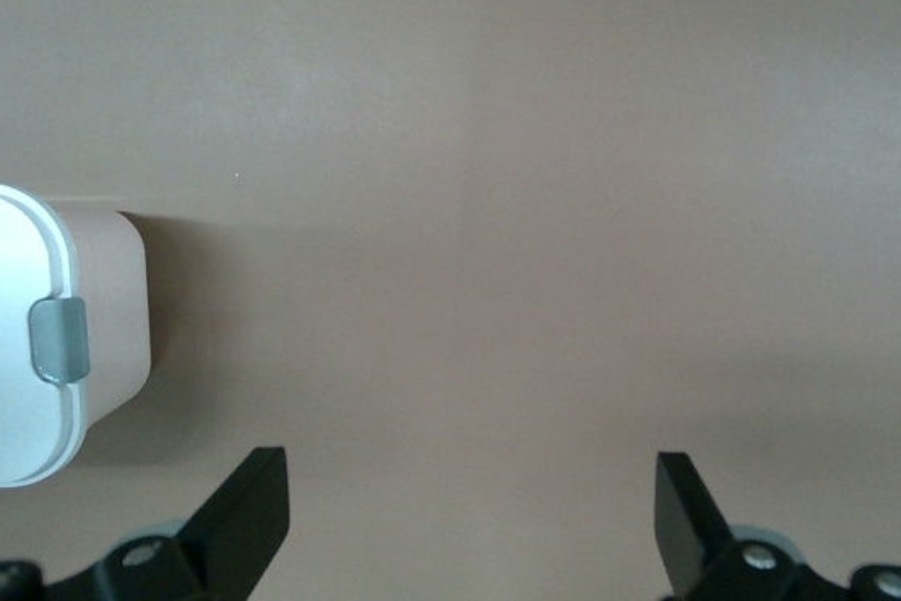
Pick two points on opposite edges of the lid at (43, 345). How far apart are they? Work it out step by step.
True size: about 21.5 cm
Endpoints: (43, 202), (43, 476)
Size in the image = 476 - 202 = 274 px
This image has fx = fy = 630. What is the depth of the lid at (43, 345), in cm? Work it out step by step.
Depth = focal length * true size / size in the image = 630 * 21.5 / 274 = 49.4 cm
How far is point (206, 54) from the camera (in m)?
0.600
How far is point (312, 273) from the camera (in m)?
0.617
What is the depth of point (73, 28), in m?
0.601
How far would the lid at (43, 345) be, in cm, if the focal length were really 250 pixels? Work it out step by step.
Depth = focal length * true size / size in the image = 250 * 21.5 / 274 = 19.6 cm
